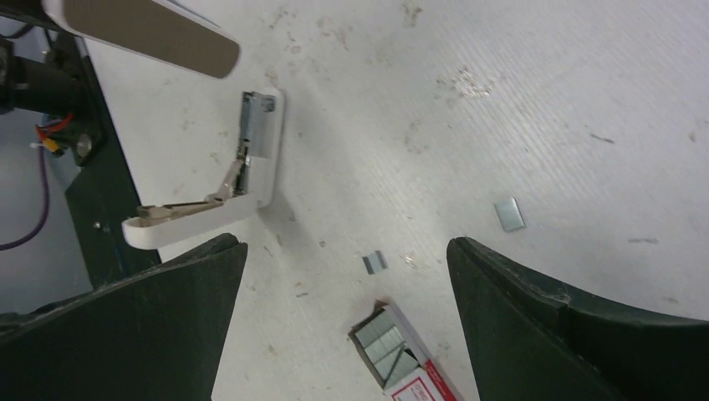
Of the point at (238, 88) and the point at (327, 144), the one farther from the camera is the point at (238, 88).
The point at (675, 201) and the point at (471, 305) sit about 151 mm from each other.
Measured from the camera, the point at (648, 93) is 198 mm away.
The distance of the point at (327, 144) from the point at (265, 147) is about 54 mm.
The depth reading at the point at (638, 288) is 197 mm.
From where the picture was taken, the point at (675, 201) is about 191 mm away.
